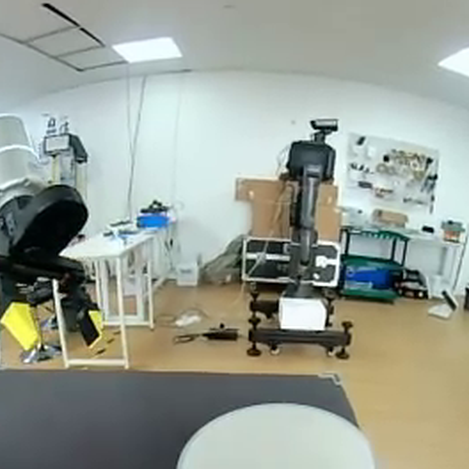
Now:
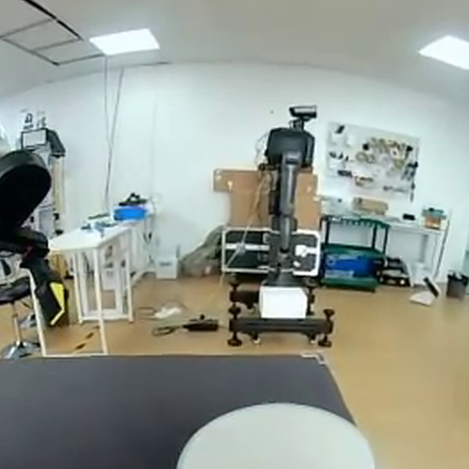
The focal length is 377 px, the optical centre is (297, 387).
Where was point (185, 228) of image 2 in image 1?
[207, 236]
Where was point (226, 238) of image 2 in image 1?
[247, 248]
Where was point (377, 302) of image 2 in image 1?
[395, 315]
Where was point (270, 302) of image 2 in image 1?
[290, 313]
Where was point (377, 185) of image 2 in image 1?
[397, 197]
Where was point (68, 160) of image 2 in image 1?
[90, 166]
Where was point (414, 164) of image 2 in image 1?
[434, 176]
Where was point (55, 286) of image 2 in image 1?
[93, 313]
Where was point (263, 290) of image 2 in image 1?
[283, 301]
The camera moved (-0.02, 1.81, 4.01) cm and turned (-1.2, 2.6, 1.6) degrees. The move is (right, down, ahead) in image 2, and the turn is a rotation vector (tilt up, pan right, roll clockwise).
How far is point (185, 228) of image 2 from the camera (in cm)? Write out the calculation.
In image 1: (207, 236)
Lens distortion: too large to triangulate
Depth by eye ≈ 377.7 cm
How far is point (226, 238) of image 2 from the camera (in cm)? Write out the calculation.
In image 1: (247, 248)
Lens distortion: too large to triangulate
Depth by eye ≈ 342.0 cm
